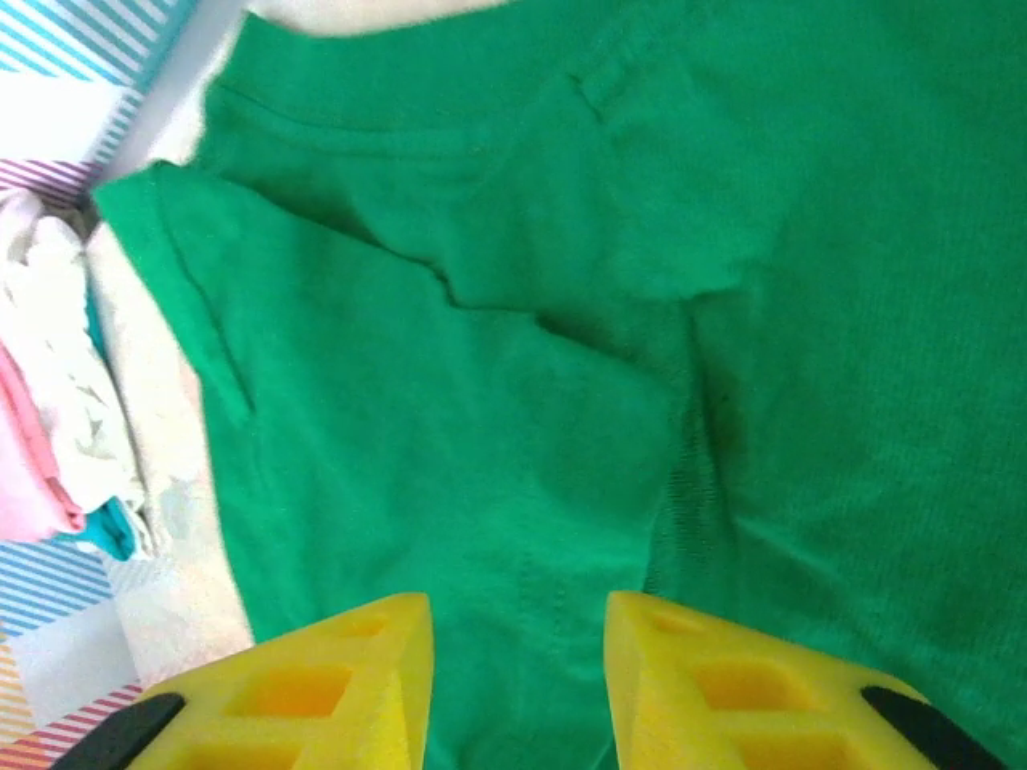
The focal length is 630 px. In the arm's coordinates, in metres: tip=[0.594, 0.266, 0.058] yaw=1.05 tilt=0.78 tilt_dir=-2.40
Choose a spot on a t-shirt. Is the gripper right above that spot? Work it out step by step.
T-shirt: pixel (565, 303)
Where the gripper would land: (637, 545)
Offset right in the picture ≈ -0.019 m
Offset up in the picture ≈ 0.042 m
Picture right, in the arm's axes = (cos(yaw), sin(yaw)) = (cos(1.05), sin(1.05)) = (0.498, 0.867)
Picture up, in the arm's axes = (-sin(yaw), cos(yaw)) = (-0.867, 0.498)
Move = offset right × picture right + offset up × picture up = -0.019 × (0.498, 0.867) + 0.042 × (-0.867, 0.498) = (-0.046, 0.004) m
Target = tip + move = (0.594, 0.266) + (-0.046, 0.004) = (0.548, 0.270) m
Distance to move = √((-0.046)² + 0.004²) = 0.046 m
Lined up (within 0.02 m)? 0.046 ≥ 0.02, so no
